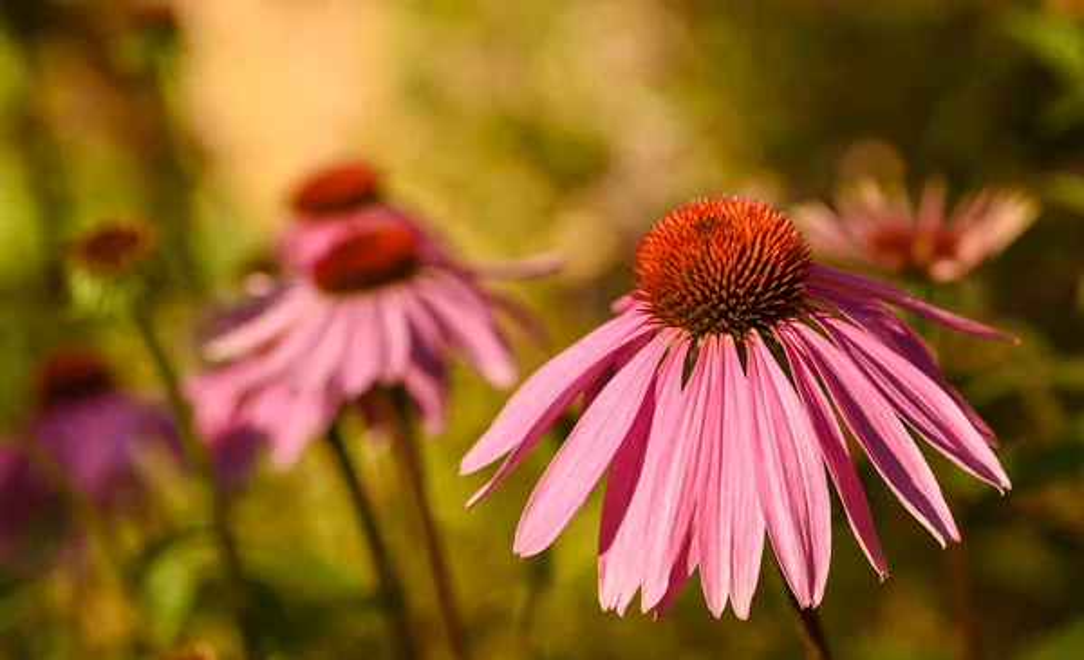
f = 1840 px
- Range to the flower petal at pixel [741, 485]?
- approximately 28.9 centimeters
- Measure the width of the echinacea flower at pixel [734, 414] from the image.
- approximately 9.0 centimeters
- Distance of the flower disc floret at pixel [721, 268] from the lens?
- approximately 31.6 centimeters
- Along whichever side is longest, how long is the flower petal at pixel [741, 485]?
- approximately 4.4 centimeters
- How far away from the viewer does the echinacea flower at pixel [734, 414] sit?
- approximately 29.7 centimeters
- how wide would u say the flower disc floret at pixel [721, 268] is
- approximately 3.1 centimeters
